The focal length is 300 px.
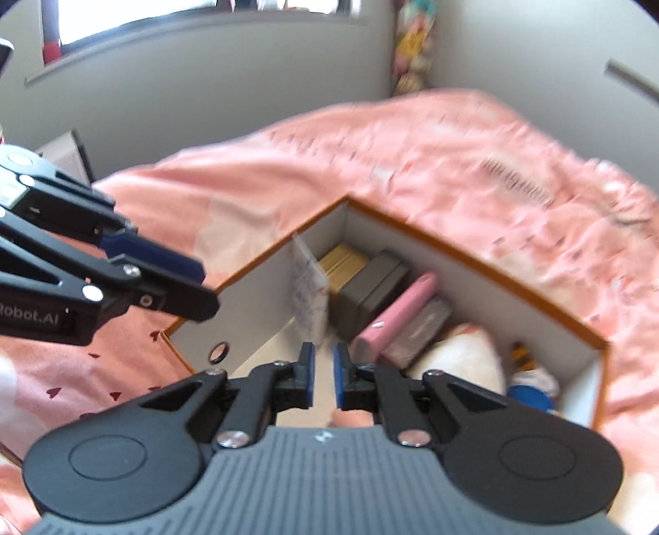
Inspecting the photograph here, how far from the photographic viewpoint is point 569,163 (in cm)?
55.1

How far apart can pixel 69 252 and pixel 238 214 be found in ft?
0.926

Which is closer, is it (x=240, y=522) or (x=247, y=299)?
(x=240, y=522)

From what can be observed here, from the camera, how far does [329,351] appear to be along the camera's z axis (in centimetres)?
30.4

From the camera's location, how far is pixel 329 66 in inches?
59.76

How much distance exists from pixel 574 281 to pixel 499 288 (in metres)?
0.220

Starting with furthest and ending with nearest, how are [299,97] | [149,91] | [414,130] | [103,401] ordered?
[299,97] → [149,91] → [414,130] → [103,401]

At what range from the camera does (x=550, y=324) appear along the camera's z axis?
0.217 m

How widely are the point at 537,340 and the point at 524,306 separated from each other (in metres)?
0.040

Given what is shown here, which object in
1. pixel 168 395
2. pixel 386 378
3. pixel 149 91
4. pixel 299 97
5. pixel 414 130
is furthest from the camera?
pixel 299 97

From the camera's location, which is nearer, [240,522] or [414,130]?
[240,522]

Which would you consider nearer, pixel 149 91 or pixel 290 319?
pixel 290 319

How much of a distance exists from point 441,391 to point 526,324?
0.729 feet

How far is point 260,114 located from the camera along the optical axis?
1.456 m

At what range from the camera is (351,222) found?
0.318 meters

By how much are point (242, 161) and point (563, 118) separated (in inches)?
76.53

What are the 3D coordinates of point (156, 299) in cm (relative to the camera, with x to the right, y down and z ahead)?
(-6.6, 0.9, 10.8)

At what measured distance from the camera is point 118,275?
0.090 metres

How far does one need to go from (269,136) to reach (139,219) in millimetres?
422

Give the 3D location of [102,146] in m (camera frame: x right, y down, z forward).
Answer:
(-0.982, -0.572, 1.009)

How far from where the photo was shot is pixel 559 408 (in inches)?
8.14

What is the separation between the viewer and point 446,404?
66mm

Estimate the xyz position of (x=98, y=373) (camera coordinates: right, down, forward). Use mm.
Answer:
(-198, 85, 206)
